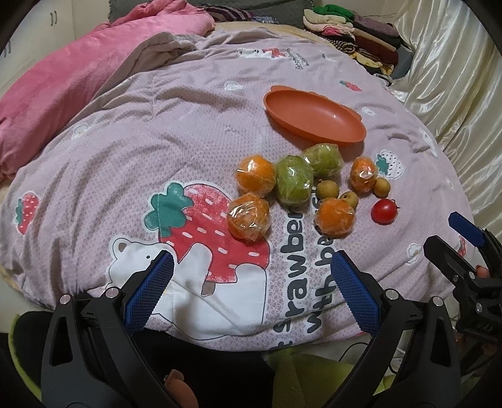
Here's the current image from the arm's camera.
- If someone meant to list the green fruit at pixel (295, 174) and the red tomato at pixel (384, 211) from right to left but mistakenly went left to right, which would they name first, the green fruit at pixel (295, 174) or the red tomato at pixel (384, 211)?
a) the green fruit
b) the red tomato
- a)
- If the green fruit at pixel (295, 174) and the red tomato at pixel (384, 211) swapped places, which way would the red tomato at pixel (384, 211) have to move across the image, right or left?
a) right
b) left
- b)
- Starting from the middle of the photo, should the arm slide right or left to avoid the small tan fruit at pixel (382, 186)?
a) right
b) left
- b)
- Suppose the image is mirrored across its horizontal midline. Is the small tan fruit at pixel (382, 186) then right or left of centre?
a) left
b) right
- b)
